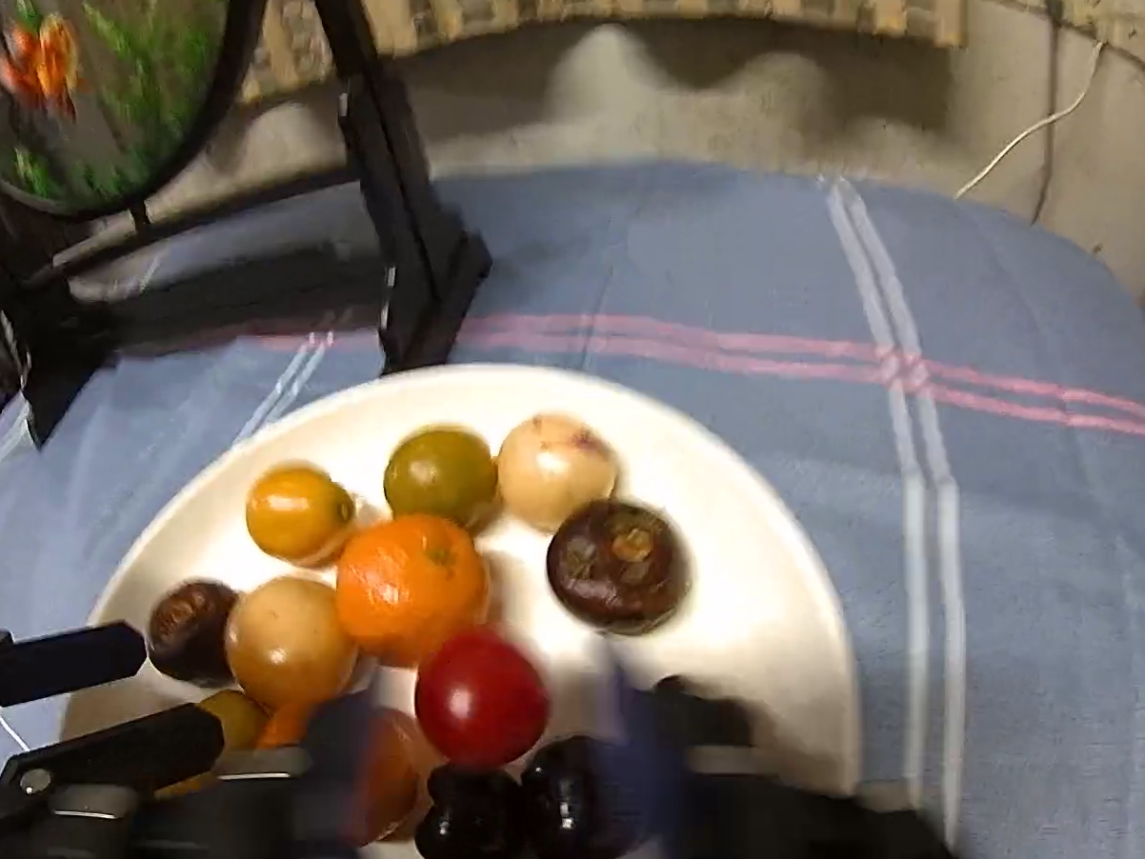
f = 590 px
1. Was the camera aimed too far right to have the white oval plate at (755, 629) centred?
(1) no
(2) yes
(1)
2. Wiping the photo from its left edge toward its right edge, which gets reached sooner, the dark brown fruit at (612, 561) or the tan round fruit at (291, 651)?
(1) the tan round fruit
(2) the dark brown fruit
(1)
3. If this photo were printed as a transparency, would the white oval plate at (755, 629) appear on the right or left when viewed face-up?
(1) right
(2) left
(1)
